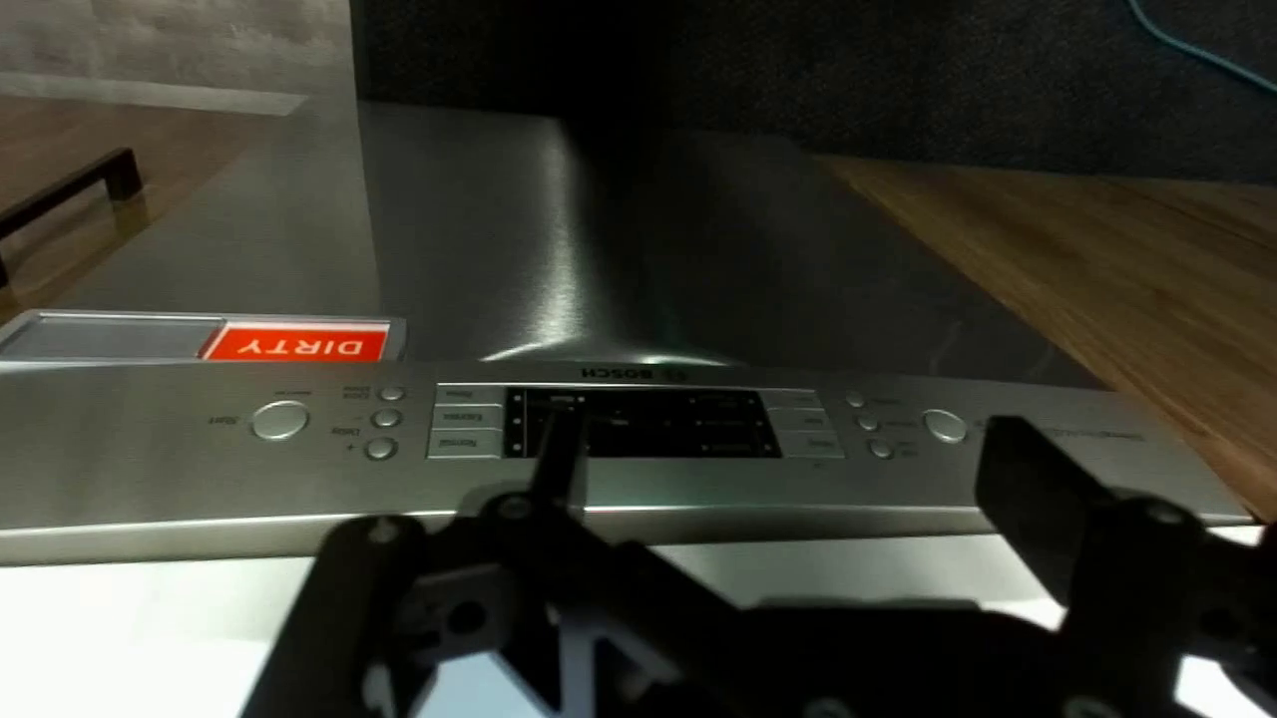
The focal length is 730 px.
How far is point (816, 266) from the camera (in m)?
0.543
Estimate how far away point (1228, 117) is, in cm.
107.3
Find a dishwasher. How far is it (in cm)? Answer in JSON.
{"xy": [469, 229], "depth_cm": 52.3}
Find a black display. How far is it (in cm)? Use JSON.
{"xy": [658, 424], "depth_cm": 32.1}
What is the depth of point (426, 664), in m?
0.112
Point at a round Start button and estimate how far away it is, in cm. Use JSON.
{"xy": [280, 419], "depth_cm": 29.6}
